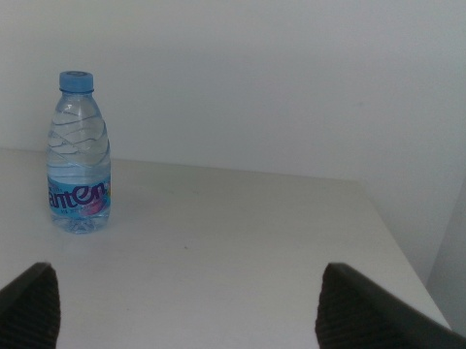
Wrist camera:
what sideways move puts the gripper in line with the blue cap @ <75, 80>?
A) 10 cm to the right
B) 10 cm to the left
=> B
In which lateral direction, left or right, does the bottle @ <79, 146> sit relative to the gripper?
A) left
B) right
=> A
How far is the bottle @ <79, 146> in front of your fingers, counting only the direction they point?
A) 7 cm
B) 32 cm
C) 70 cm
D) 15 cm
=> B
How far should I advance the hand so its fingertips are level with the blue cap @ <75, 80>?
A) 23 cm
B) 33 cm
=> B
